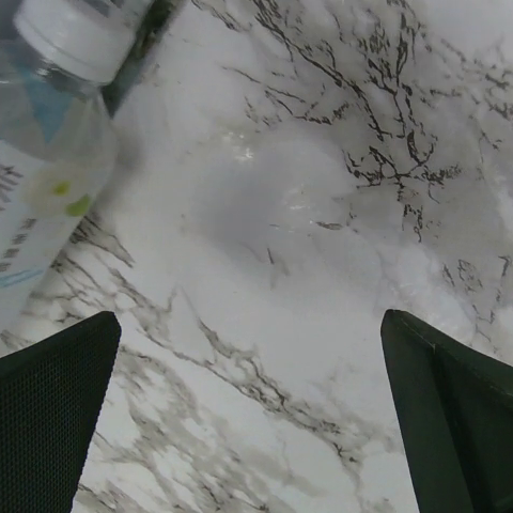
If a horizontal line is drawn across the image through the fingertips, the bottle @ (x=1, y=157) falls above it.
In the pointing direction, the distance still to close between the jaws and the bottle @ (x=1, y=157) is 3.5 cm.
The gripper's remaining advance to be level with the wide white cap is 6.5 cm.
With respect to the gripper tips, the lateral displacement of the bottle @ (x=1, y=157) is 7.6 cm to the left.
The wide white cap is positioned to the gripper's left.
